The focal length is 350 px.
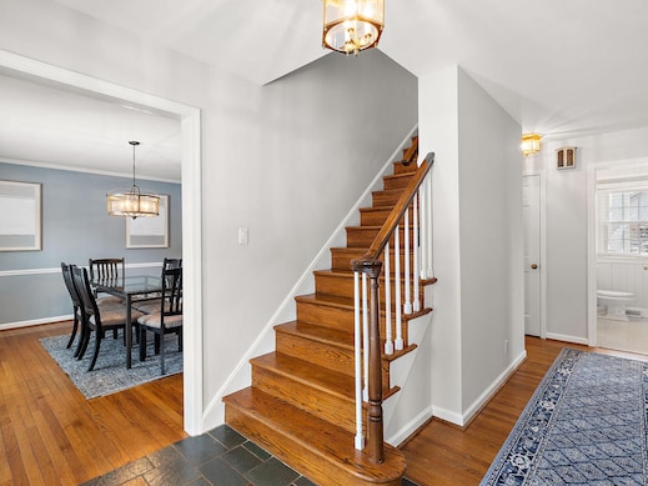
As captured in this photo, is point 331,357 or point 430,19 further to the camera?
point 331,357

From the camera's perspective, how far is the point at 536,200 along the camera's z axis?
448 cm

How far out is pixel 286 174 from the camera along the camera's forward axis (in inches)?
110

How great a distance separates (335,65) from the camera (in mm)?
3302

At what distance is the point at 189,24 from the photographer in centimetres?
186

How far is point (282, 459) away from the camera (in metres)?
2.00

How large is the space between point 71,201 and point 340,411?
5381 mm

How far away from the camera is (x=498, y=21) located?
1.93 metres

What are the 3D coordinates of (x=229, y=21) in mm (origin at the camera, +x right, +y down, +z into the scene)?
(-518, -1196, 1855)

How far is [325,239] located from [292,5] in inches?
73.0

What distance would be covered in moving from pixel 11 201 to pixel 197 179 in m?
4.33

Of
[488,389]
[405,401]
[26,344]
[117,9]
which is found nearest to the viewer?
[117,9]

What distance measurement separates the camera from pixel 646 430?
7.92 feet

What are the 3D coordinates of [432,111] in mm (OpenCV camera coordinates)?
(748, -918, 2515)

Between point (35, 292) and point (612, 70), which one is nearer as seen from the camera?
point (612, 70)

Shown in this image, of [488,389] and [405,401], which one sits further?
[488,389]

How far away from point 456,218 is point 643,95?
214 cm

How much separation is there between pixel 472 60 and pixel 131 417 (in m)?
3.34

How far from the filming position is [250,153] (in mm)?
2512

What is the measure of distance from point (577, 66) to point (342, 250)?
210 centimetres

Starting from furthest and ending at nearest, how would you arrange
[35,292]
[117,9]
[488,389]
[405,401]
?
1. [35,292]
2. [488,389]
3. [405,401]
4. [117,9]

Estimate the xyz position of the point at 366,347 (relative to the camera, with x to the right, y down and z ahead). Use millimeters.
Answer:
(200, 512, 1770)

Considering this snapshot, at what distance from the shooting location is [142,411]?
2523mm
